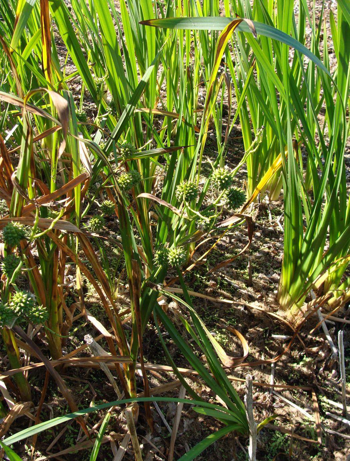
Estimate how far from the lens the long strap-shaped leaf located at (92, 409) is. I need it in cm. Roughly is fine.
about 52 centimeters
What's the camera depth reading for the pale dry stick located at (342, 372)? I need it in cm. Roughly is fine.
about 64 centimeters
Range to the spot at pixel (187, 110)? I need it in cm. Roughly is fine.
about 66 centimeters
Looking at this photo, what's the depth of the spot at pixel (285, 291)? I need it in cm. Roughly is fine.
about 73 centimeters
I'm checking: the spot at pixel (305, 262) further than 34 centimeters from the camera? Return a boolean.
true
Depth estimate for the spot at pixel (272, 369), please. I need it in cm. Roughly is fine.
about 70 centimeters
